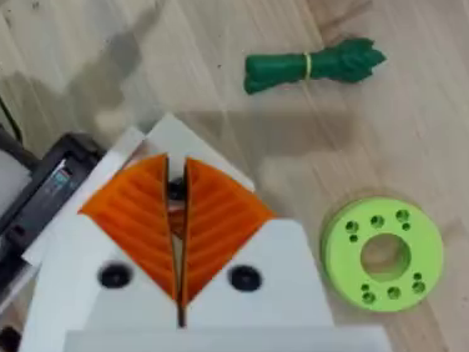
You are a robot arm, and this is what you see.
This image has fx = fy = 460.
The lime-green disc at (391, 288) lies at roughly 36 cm from the camera.
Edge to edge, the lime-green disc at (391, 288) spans 9 cm.
